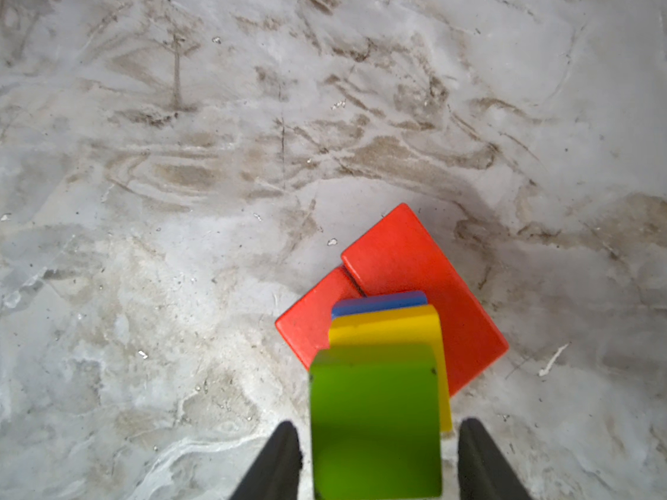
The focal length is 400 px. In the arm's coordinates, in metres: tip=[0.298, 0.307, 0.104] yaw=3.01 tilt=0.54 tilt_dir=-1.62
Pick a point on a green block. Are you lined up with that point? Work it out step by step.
Green block: pixel (374, 416)
Where the gripper would land: (375, 441)
Error right in the image: about 0.000 m
Error up in the image: about 0.006 m
Image right, in the arm's axes = (cos(yaw), sin(yaw)) = (cos(3.01), sin(3.01)) = (-0.991, 0.131)
Image up, in the arm's axes = (-sin(yaw), cos(yaw)) = (-0.131, -0.991)
Move = error right * image right + error up * image up = 0.000 * (-0.991, 0.131) + 0.006 * (-0.131, -0.991) = (-0.001, -0.006) m
Target = tip + move = (0.298, 0.307) + (-0.001, -0.006) = (0.297, 0.301) m
Length of the move = sqrt((-0.001)^2 + (-0.006)^2) = 0.006 m
Lined up (within 0.02 m)? 0.006 < 0.02, so yes
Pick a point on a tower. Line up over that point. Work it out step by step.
Tower: pixel (411, 262)
Where the gripper would land: (375, 441)
Error right in the image: about 0.010 m
Error up in the image: about 0.038 m
Image right, in the arm's axes = (cos(yaw), sin(yaw)) = (cos(3.01), sin(3.01)) = (-0.991, 0.131)
Image up, in the arm's axes = (-sin(yaw), cos(yaw)) = (-0.131, -0.991)
Move = error right * image right + error up * image up = 0.010 * (-0.991, 0.131) + 0.038 * (-0.131, -0.991) = (-0.015, -0.036) m
Target = tip + move = (0.298, 0.307) + (-0.015, -0.036) = (0.283, 0.271) m
Length of the move = sqrt((-0.015)^2 + (-0.036)^2) = 0.039 m
Lined up to begin with (within 0.02 m)? 0.039 >= 0.02, so no
